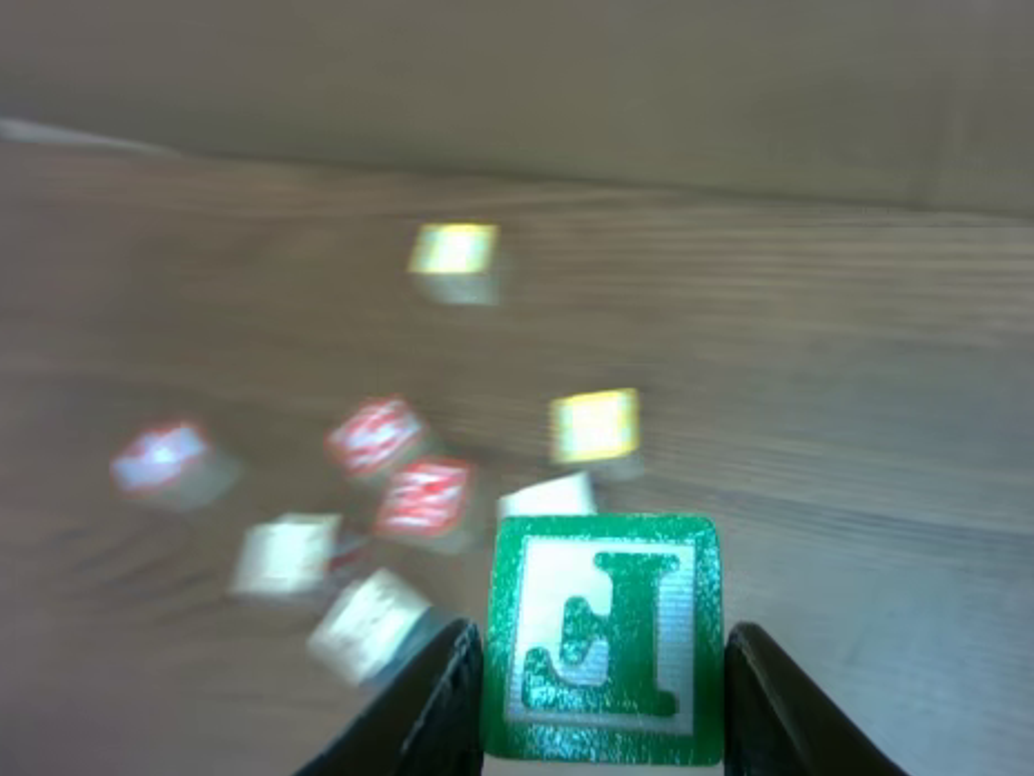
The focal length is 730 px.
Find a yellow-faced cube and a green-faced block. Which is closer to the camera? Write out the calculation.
Yellow-faced cube: pixel (596, 415), depth ~ 31.1 cm
Green-faced block: pixel (605, 587), depth ~ 9.3 cm
Compare the depths: 9.3 < 31.1
Closer to the camera: green-faced block
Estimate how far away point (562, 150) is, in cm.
40.1
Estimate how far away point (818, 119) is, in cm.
32.8
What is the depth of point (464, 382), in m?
0.37
